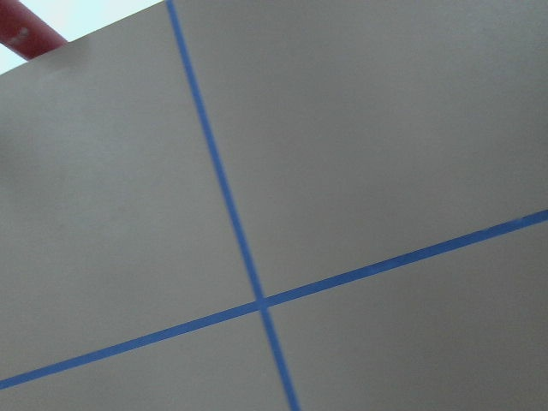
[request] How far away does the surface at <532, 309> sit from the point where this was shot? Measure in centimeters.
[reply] Approx. 35.4 centimeters
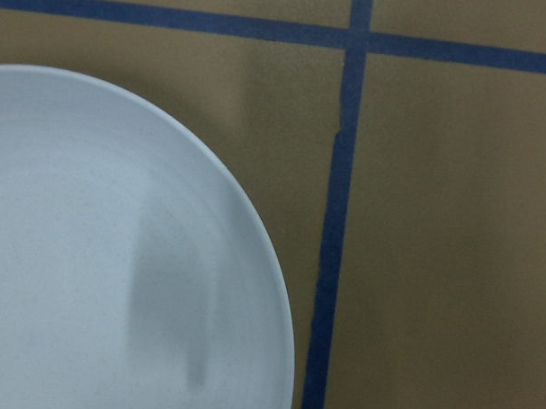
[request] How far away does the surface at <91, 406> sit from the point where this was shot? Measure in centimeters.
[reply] Approx. 17.7 centimeters
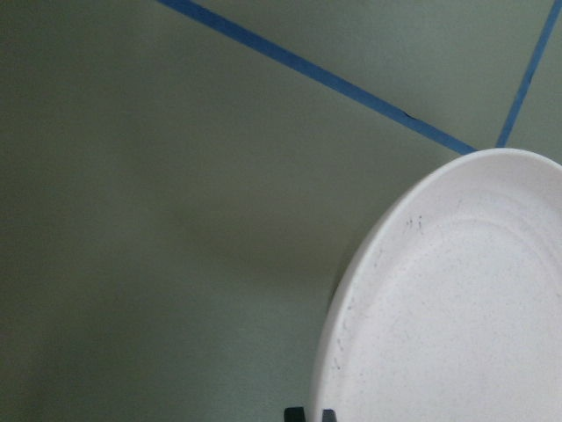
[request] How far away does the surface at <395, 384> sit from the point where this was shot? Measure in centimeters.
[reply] Approx. 18.8 centimeters
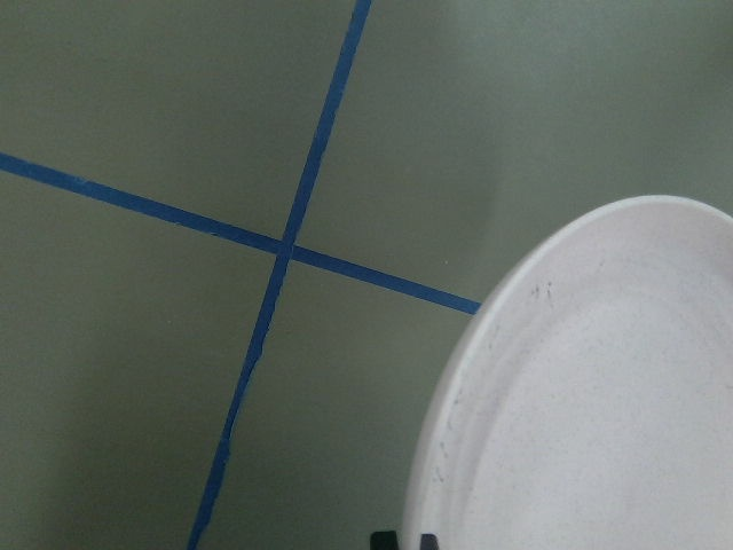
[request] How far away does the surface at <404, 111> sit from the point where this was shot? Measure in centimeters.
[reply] Approx. 37.6 centimeters
